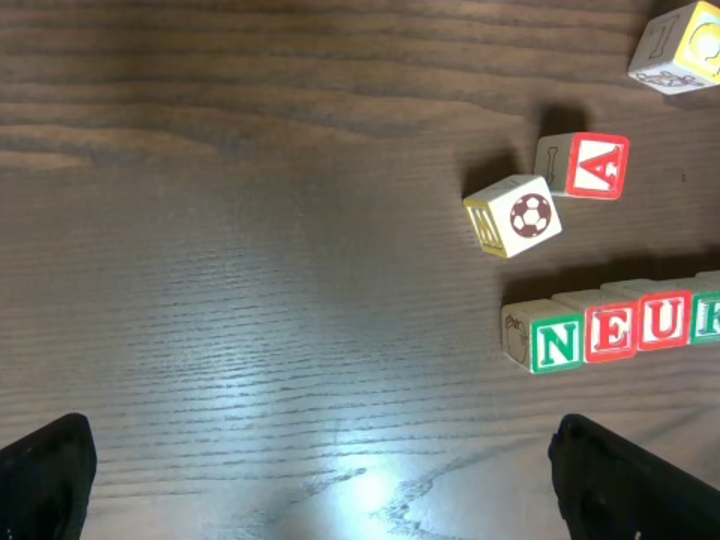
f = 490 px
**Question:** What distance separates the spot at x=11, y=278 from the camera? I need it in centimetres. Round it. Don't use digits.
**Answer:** twenty-two centimetres

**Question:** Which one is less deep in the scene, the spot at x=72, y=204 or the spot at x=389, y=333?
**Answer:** the spot at x=72, y=204

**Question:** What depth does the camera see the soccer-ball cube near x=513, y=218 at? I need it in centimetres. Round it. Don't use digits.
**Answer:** twenty-four centimetres

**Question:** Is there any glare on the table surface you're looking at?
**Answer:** Yes, a bright reflection shows on the wood near the bottom middle of the view.

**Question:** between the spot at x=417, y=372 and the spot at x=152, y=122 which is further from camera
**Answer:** the spot at x=417, y=372

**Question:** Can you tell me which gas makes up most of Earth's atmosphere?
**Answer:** Nitrogen makes up most of Earth's atmosphere, at about 78 percent.

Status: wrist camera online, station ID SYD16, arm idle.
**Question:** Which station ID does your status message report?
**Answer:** The station ID reported is SYD16.

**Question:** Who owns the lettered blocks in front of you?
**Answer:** I can't tell who owns the blocks from this photo.

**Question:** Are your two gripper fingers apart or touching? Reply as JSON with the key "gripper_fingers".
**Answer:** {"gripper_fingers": "apart"}

